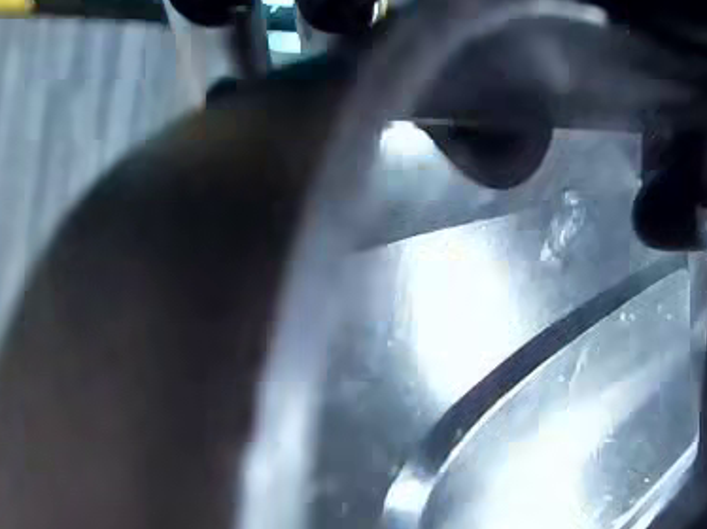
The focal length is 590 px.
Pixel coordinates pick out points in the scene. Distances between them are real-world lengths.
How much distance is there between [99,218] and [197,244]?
0.044 ft

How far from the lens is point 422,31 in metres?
0.06

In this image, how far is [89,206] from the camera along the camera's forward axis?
0.07 m

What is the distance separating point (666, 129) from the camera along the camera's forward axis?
9.2 centimetres

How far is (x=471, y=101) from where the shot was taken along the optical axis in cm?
7.8

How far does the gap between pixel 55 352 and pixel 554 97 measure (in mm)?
69

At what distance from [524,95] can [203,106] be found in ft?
0.14

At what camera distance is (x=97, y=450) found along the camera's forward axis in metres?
0.05

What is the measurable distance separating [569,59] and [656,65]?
0.01m

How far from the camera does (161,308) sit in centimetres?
5.2

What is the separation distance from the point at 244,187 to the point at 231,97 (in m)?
0.01

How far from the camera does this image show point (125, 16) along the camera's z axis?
76.2 centimetres

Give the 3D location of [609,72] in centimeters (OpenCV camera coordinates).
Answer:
(3.2, -2.4, 7.5)

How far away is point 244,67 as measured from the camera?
10.8 centimetres

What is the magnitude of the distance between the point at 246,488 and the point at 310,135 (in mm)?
30

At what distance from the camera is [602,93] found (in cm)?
8.1

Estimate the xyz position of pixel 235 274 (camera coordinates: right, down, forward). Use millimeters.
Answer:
(-10, 1, 51)

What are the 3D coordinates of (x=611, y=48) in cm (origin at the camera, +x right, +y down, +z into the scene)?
(3.0, -2.5, 6.9)
